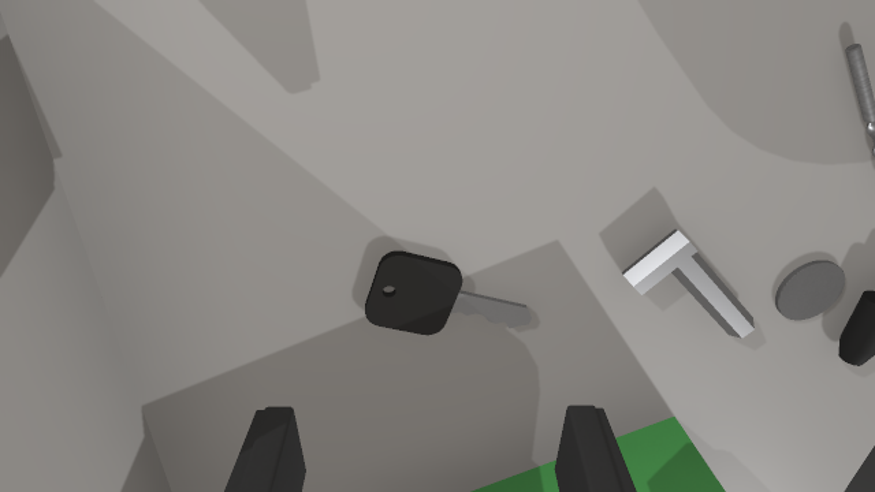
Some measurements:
**How far past the fingertips, in the pointing direction, is the drill bit? Answer in a sentence.**
The fingertips would come level with the drill bit after a forward move of 2.4 in.

**how far to the coin from the fingertips
Answer in a sentence.**
The straight-line distance between the gripper tips and the coin is 5.6 in.

**In this picture, the plug is left of the gripper or right? Answer in a sentence.**
The plug lies to the gripper's right.

**Tell me how far the end effector's fingertips are from the key near column 429, row 297. Answer in a sentence.**
The gap from the gripper tips to the key near column 429, row 297 is around 1.8 in.

**Could you tell me how far to the left or right the drill bit is from the fingers? Answer in a sentence.**
The side offset from the fingertips to the drill bit works out to 4.7 in to the right.

**I need to line up with the hex key near column 692, row 279. How far sideways? Answer in a sentence.**
Measured left/right from the fingertips, the hex key near column 692, row 279 sits 3.2 in to the right.

